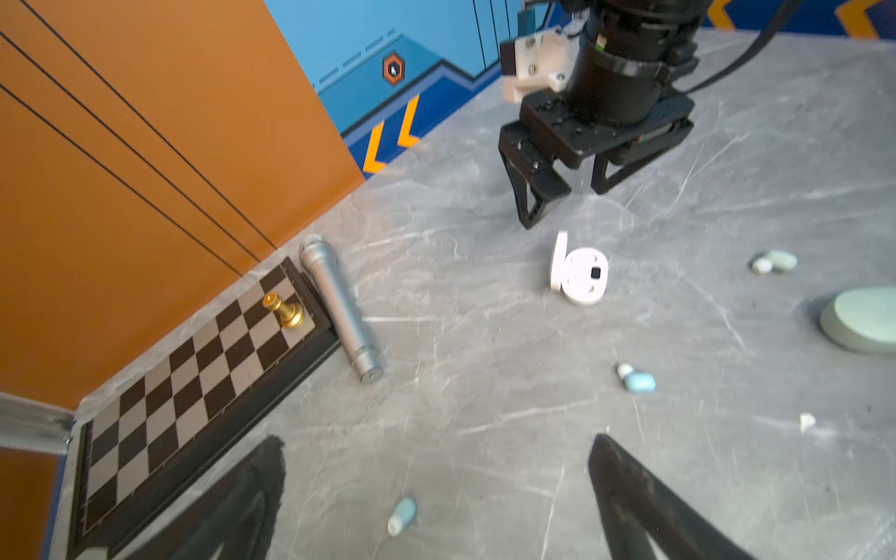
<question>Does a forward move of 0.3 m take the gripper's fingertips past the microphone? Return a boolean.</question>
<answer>True</answer>
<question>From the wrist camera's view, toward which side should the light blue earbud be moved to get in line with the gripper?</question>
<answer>Left</answer>
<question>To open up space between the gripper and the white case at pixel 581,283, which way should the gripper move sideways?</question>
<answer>Left</answer>
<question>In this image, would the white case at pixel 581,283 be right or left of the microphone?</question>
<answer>Right</answer>
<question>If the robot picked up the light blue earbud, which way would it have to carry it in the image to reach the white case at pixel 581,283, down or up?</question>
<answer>Up</answer>
